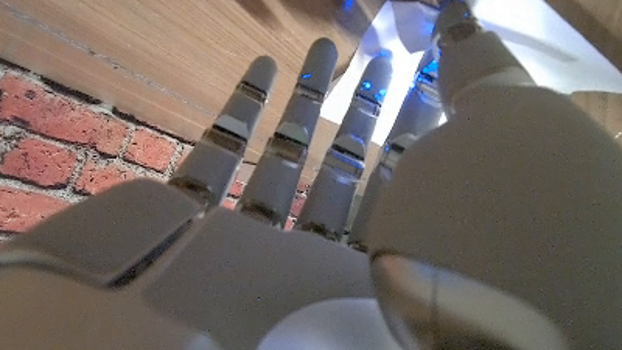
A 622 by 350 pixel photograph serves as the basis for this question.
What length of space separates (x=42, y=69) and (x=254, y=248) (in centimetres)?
54.2

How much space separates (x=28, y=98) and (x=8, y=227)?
169 mm

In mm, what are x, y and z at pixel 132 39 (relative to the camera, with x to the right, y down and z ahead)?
(-131, -94, 264)

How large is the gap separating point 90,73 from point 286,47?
328 mm

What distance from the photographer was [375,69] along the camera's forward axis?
14.5 centimetres

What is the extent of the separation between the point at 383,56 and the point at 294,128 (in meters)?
0.055

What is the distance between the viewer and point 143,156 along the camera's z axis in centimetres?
65.7

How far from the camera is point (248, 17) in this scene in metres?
0.178

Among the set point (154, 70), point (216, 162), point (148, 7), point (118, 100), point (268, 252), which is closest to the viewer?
point (268, 252)

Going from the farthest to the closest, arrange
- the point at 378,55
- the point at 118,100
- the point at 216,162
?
1. the point at 118,100
2. the point at 378,55
3. the point at 216,162

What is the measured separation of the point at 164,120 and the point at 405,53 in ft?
1.754

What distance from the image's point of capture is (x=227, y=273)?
0.212ft

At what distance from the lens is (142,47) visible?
27.6 centimetres

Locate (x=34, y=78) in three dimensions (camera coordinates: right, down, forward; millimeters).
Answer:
(-387, -128, 519)

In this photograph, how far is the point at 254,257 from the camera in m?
0.067

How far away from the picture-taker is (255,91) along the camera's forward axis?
0.131 meters

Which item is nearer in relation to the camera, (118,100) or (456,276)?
(456,276)

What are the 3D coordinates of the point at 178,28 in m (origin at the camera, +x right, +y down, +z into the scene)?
(-0.082, -0.085, 0.219)

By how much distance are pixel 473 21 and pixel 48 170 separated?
0.628 m

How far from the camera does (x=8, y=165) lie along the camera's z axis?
0.515 m

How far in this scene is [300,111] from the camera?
0.128 metres

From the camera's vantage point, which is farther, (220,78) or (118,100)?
(118,100)
